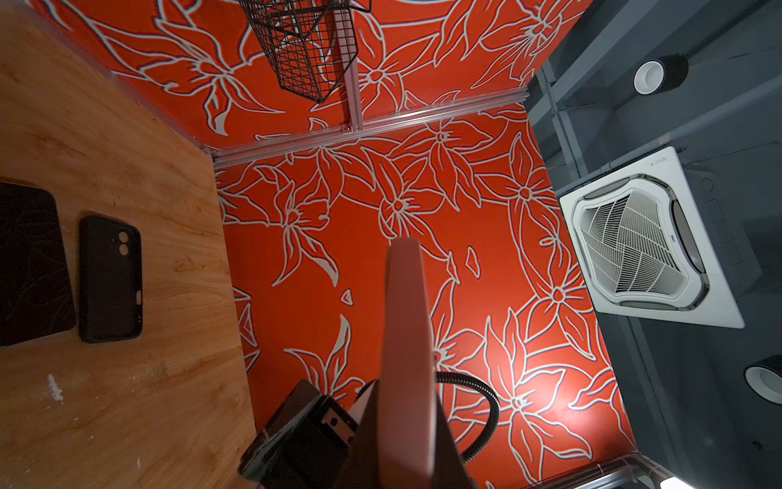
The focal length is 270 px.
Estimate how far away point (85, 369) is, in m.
0.31
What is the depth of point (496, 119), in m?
0.86
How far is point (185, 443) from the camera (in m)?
0.42
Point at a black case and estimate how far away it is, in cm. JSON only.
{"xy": [109, 280], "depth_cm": 35.5}
